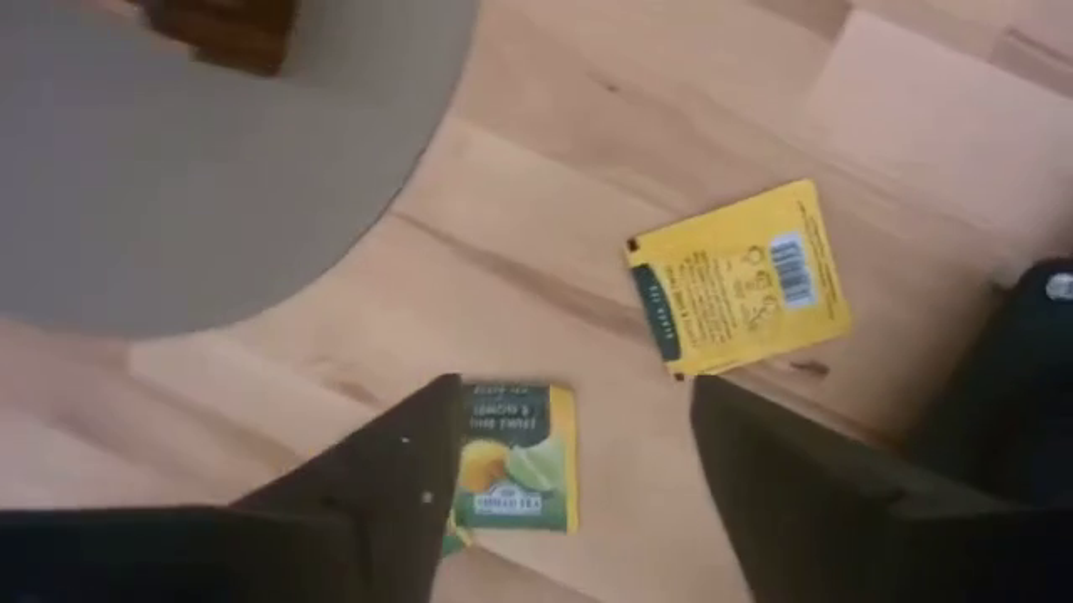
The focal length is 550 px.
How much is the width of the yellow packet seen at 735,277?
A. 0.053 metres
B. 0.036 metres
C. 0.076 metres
C.
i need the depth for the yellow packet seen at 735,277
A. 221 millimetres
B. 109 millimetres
A.
